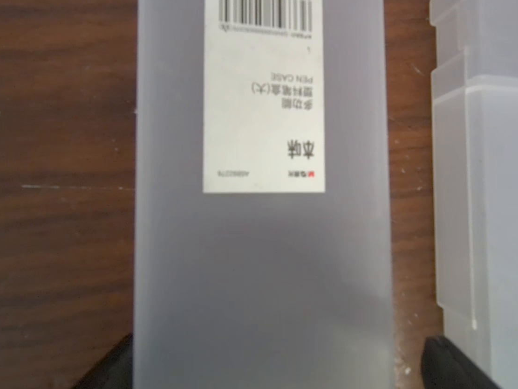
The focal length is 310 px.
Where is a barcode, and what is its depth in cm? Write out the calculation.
Pixel: (262, 7)
Opposite edges: (219, 2), (312, 13)
Apparent span = sqrt((312 - 219)^2 + (13 - 2)^2) = 94 px
Physical span: about 2.6 cm
Distance from the camera = focal length * physical span / apparent span = 310 * 2.6 / 94 = 8.6 cm
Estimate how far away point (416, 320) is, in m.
0.12
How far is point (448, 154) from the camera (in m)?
0.12
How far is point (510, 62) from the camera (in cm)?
11.4
